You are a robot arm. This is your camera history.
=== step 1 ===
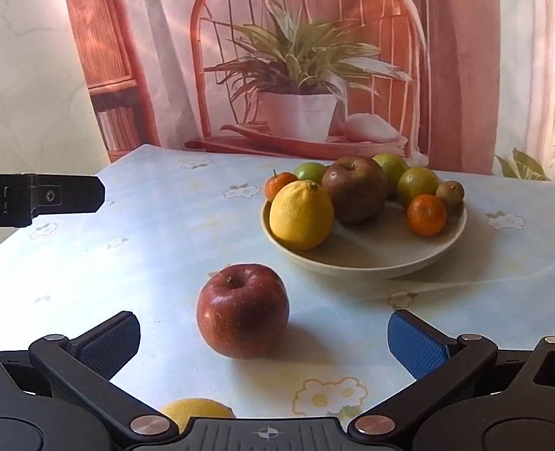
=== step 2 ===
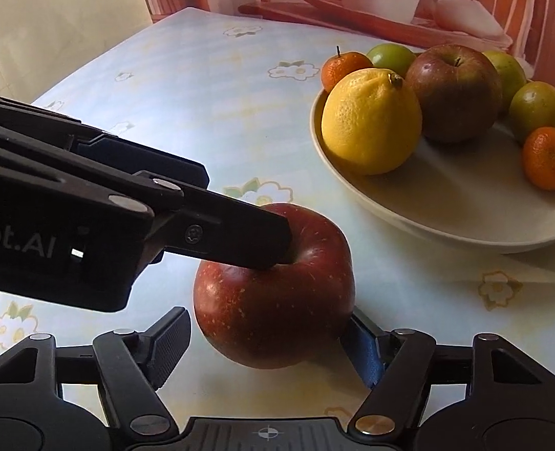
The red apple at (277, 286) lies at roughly 0.110 meters from the camera.
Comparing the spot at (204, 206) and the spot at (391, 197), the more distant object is the spot at (391, 197).
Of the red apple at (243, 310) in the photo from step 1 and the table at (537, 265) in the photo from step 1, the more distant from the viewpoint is the table.
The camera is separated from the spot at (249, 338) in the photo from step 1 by 0.224 meters.
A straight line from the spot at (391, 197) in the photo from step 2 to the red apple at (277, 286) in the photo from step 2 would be 0.121 meters long.
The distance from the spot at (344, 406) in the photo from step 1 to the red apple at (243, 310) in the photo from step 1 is 0.086 meters.
